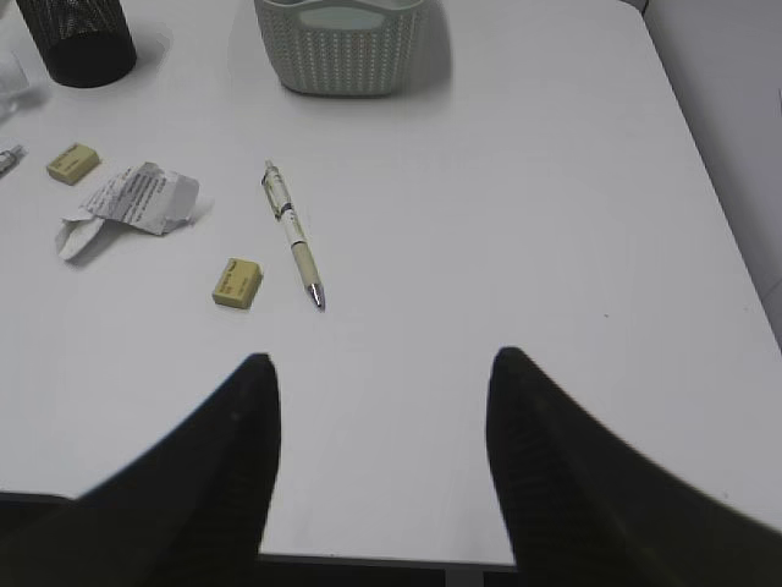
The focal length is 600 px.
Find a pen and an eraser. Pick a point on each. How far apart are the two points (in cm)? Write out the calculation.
Pen: at (293, 231), depth ≈ 43.2 cm
Eraser: at (237, 280), depth ≈ 40.0 cm
Difference in the image plane ≈ 4.7 cm
Depth difference = 43.2 − 40.0 = 3.2 cm
Distance = √(difference in the image plane² + depth difference²) = √(4.7² + 3.2²) = 5.7 cm
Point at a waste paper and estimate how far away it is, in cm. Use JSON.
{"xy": [128, 201], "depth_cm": 41.8}
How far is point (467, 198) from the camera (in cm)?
47.3
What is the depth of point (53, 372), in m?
0.366
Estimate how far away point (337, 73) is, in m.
0.513
